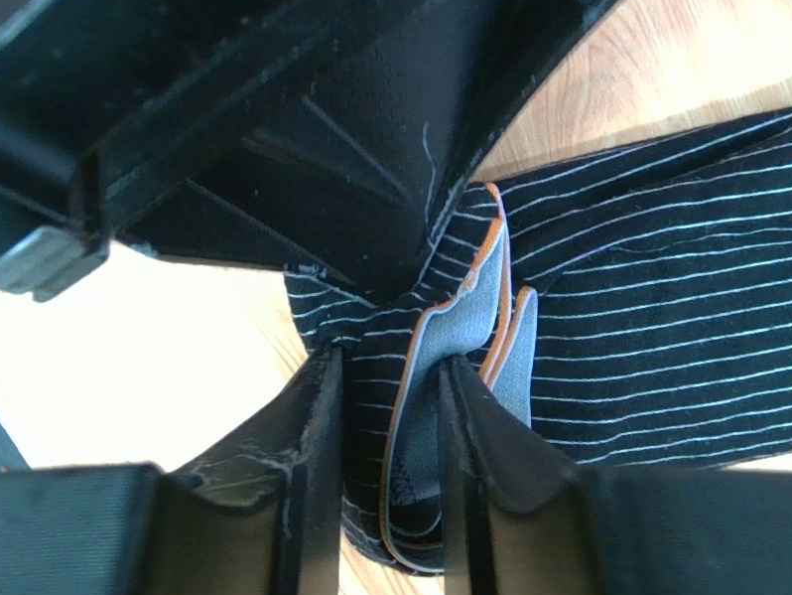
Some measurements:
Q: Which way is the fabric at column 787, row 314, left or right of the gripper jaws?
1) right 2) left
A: 1)
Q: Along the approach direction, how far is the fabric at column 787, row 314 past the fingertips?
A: 20 mm.
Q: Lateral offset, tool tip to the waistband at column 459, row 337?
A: Right: 14 mm.
